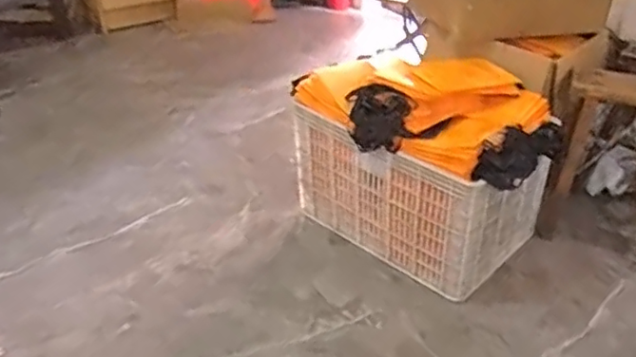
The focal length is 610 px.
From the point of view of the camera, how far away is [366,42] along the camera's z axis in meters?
2.897

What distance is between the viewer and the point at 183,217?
72.50 inches

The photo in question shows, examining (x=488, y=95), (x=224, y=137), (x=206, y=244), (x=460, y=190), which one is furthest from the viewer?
(x=224, y=137)

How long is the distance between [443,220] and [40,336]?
38.54 inches

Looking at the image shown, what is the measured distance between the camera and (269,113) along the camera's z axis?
7.318 ft

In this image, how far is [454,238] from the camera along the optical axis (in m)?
1.453

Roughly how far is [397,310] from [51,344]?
2.649 feet

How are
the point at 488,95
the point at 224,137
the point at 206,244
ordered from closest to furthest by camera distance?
the point at 488,95, the point at 206,244, the point at 224,137

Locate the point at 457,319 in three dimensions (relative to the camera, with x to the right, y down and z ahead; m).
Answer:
(0.348, 0.353, 1.476)

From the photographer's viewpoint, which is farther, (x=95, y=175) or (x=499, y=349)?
(x=95, y=175)

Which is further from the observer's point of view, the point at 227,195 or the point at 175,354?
the point at 227,195

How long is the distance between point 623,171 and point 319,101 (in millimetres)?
983

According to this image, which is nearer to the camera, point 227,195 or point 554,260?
point 554,260

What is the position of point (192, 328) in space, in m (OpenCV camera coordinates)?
(-0.291, 0.360, 1.503)

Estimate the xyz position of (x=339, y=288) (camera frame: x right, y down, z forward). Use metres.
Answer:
(0.060, 0.286, 1.586)

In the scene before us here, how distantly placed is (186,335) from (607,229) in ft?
3.936

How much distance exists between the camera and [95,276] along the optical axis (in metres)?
1.676

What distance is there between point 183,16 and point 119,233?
133.9cm

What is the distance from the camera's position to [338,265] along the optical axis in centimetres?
163.8

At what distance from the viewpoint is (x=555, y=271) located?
1.594m

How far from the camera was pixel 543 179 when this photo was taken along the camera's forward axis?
62.33 inches

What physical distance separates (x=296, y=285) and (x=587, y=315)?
0.754 meters

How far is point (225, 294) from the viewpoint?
1575 millimetres
